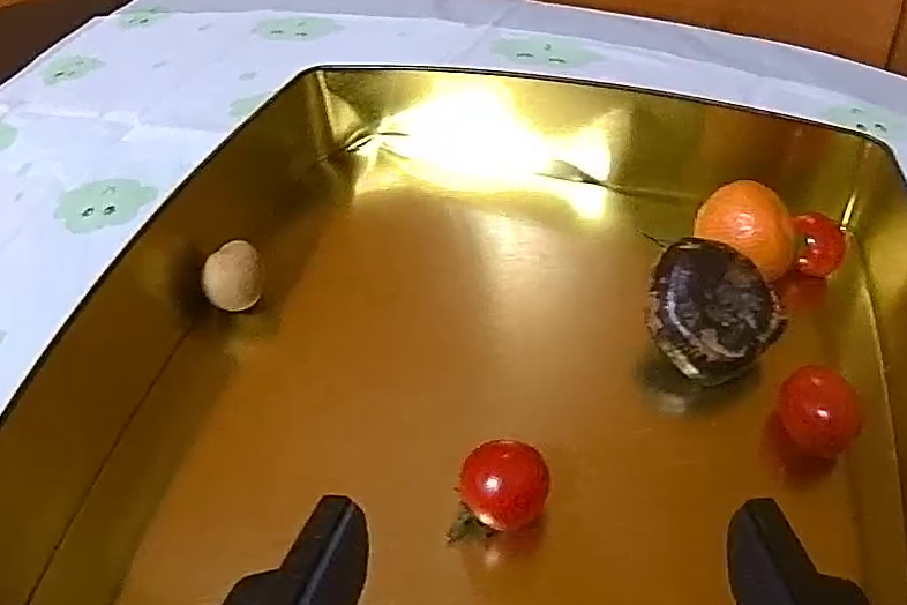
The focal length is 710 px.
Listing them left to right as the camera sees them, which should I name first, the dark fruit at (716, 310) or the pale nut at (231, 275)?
the pale nut
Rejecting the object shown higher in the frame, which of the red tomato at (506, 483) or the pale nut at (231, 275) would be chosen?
the red tomato
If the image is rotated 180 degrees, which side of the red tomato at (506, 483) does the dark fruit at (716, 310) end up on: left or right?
left
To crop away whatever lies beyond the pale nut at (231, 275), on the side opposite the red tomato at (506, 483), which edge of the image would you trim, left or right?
left
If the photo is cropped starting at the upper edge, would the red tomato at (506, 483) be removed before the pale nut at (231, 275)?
no
